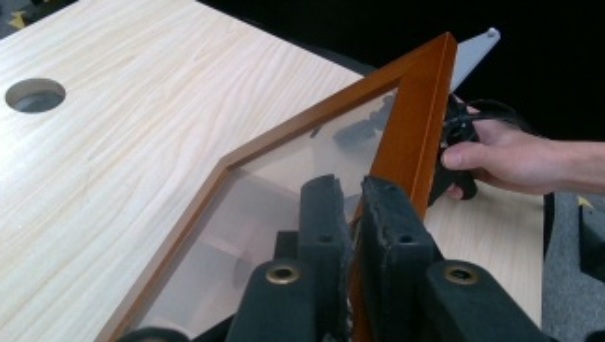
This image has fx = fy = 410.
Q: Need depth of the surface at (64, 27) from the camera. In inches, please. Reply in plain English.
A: It's roughly 18.2 inches from the lens.
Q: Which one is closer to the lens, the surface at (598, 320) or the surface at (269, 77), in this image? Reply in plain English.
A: Looks like the surface at (269, 77).
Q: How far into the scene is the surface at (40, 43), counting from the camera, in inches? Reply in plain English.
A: Estimated at 17.3 inches.
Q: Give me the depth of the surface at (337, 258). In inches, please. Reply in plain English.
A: Close to 3.1 inches.
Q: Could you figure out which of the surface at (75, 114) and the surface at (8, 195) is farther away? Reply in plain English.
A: The surface at (75, 114), by depth.
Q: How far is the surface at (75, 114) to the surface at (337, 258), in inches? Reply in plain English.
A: Just about 15.2 inches.
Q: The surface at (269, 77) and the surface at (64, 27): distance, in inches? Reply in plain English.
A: roughly 9.3 inches
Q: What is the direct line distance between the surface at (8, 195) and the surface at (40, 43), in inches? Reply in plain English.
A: That's roughly 7.8 inches.
